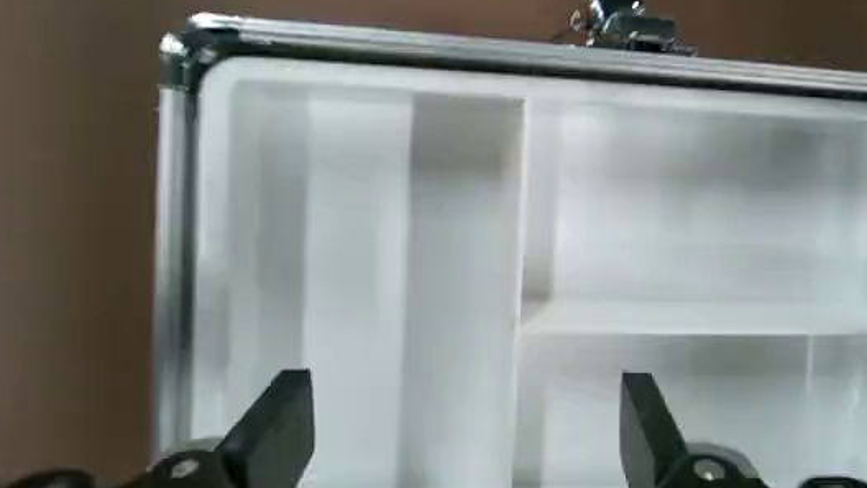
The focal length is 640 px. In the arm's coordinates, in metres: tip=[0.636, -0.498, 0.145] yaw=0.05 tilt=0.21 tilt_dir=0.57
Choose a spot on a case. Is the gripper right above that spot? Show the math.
Case: pixel (473, 229)
Where the gripper would land: (451, 334)
Offset right in the picture ≈ 0.008 m
Offset up in the picture ≈ 0.035 m
Picture right, in the arm's axes = (cos(yaw), sin(yaw)) = (cos(0.05), sin(0.05)) = (0.999, 0.050)
Picture up, in the arm's axes = (-sin(yaw), cos(yaw)) = (-0.050, 0.999)
Move = offset right · picture right + offset up · picture up = 0.008 · (0.999, 0.050) + 0.035 · (-0.050, 0.999) = (0.006, 0.035) m
Goal = tip + move = (0.636, -0.498) + (0.006, 0.035) = (0.642, -0.463) m
Length of the move = √(0.006² + 0.035²) = 0.036 m
Lined up (within 0.02 m)? 0.036 ≥ 0.02, so no
